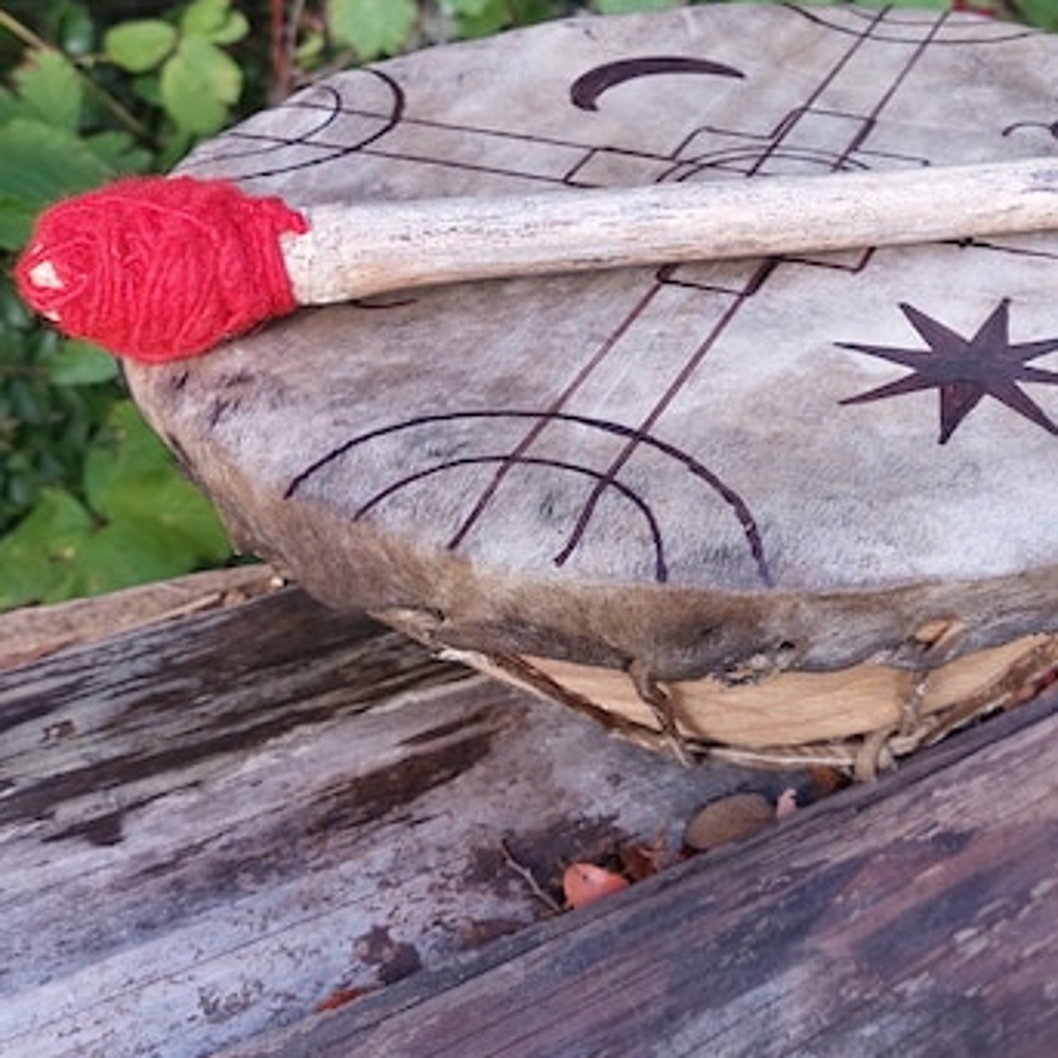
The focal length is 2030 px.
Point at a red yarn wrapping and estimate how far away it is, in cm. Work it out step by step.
Pixel: (161, 266)
Opposite edges: (16, 276), (306, 229)
Apparent size = √((306 − 16)² + (276 − 229)²) = 294 px
Real size ≈ 6.4 cm
Distance from the camera = focal length × real size / apparent size = 2030 × 6.4 / 294 = 44.2 cm
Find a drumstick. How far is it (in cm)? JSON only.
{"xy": [399, 245], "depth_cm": 46.2}
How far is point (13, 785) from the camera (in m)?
0.519
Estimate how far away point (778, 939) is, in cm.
48.4
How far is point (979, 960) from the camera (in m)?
0.506
